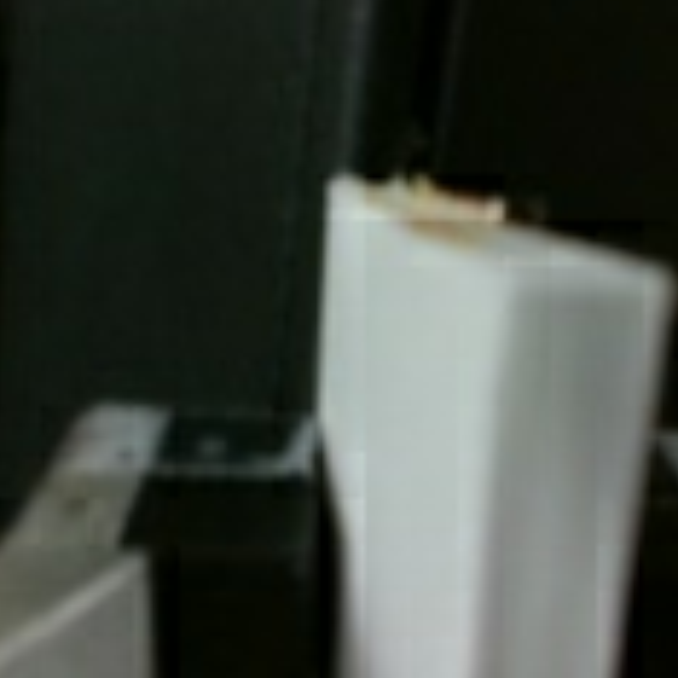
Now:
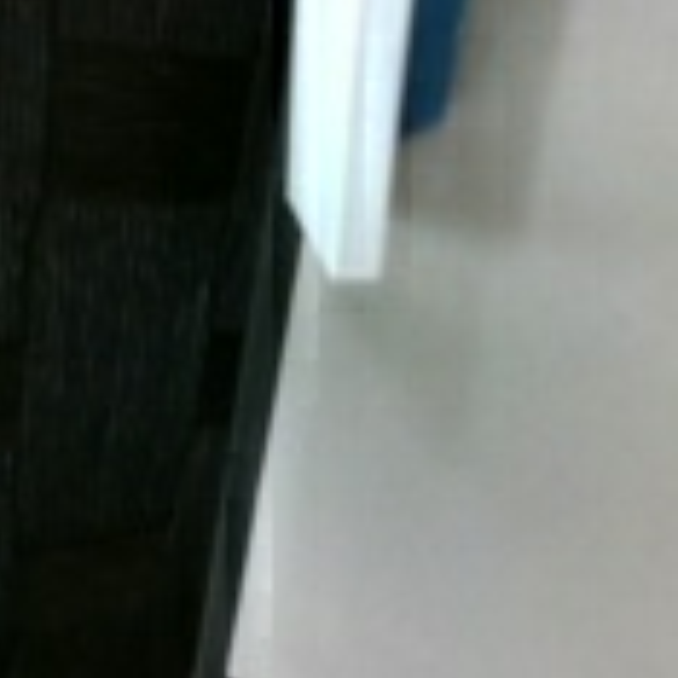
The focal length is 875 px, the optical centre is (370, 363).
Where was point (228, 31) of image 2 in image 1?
out of view
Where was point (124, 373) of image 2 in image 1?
out of view
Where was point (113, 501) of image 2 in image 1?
out of view
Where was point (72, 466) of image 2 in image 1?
out of view
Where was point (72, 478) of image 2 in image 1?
out of view
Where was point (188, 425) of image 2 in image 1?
out of view
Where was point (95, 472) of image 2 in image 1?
out of view
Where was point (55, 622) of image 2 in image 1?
out of view
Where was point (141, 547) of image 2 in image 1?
out of view
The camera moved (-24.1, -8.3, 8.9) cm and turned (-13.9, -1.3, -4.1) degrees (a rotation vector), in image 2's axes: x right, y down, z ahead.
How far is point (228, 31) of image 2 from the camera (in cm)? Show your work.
In image 1: out of view, so can't triangulate
Estimated depth ≈ 15.6 cm
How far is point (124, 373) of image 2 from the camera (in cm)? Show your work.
In image 1: out of view, so can't triangulate
Estimated depth ≈ 19.1 cm
